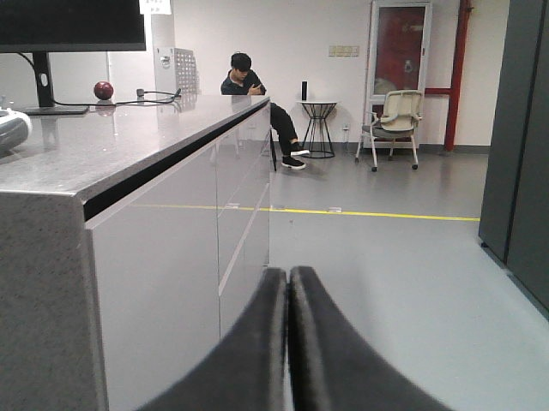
How far is the spot at pixel (491, 277) from me, looking through this camera, in m? Leave out the unit.
Answer: 2.31
Which is at less depth: the spot at pixel (152, 192) or the spot at pixel (39, 62)?
Answer: spot at pixel (152, 192)
I'd like the distance from the camera to the spot at pixel (532, 148). (Unit: m) Leave out the unit.
Answer: 2.10
Find the distance between the spot at pixel (309, 205) and the camera. (Unit: m) Leave out the unit.
Answer: 3.56
